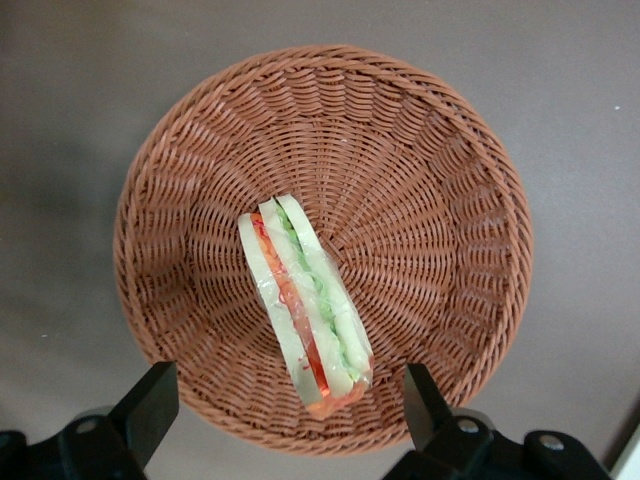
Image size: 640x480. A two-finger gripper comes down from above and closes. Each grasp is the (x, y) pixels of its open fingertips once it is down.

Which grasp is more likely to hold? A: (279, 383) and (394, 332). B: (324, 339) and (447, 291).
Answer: A

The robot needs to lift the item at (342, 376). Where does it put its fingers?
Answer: [[275, 364], [367, 306]]

